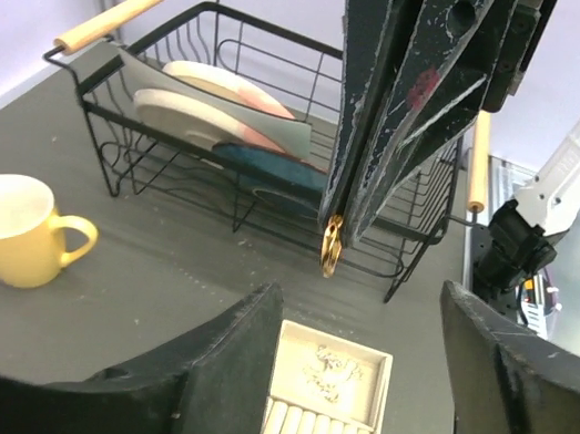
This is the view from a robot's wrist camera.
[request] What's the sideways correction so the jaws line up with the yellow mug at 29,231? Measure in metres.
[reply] Maybe 0.304 m to the left.
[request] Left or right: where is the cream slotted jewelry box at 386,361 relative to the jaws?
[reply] Right!
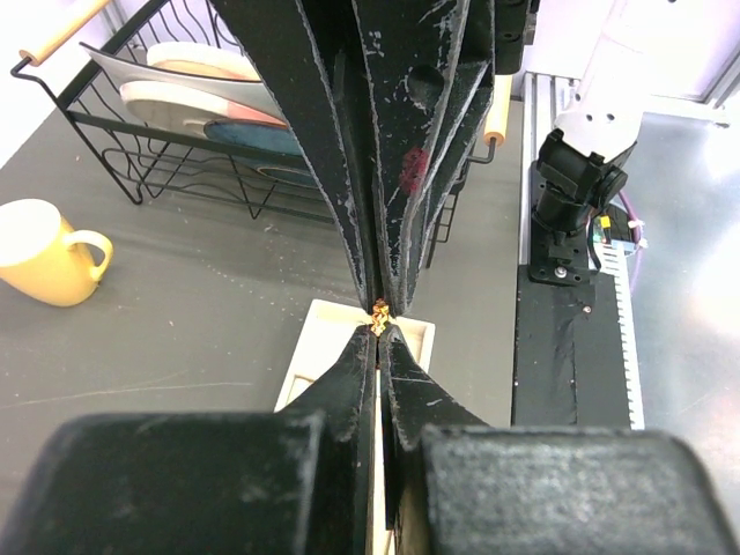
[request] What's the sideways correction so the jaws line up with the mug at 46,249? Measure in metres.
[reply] Maybe 0.317 m to the left.
